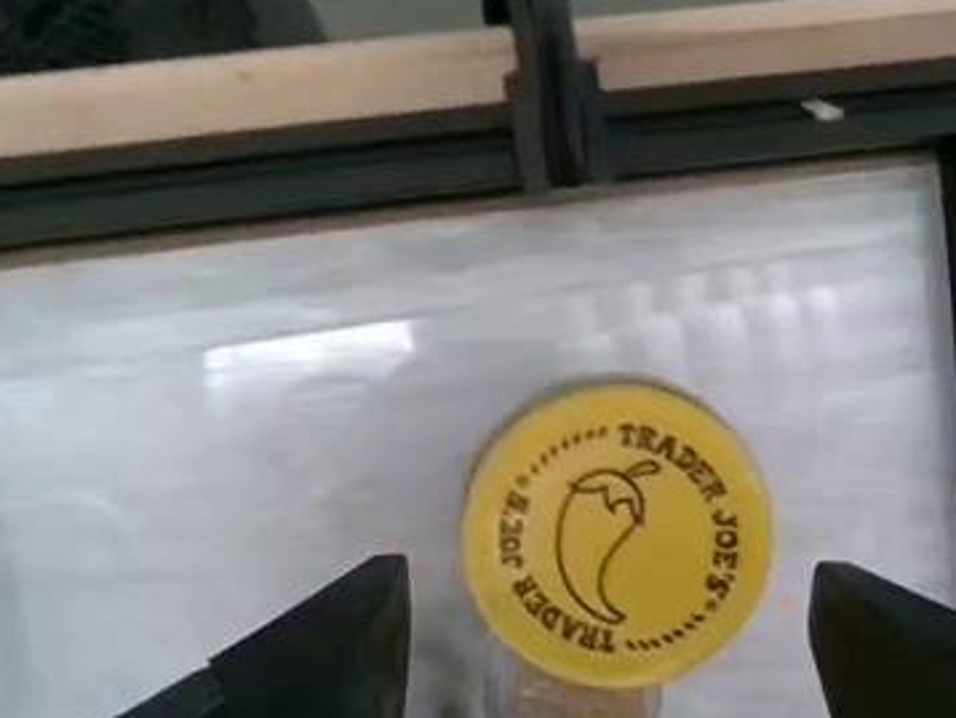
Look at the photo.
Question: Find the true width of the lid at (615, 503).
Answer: Around 0.047 m.

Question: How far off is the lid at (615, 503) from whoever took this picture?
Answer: Around 0.133 m.

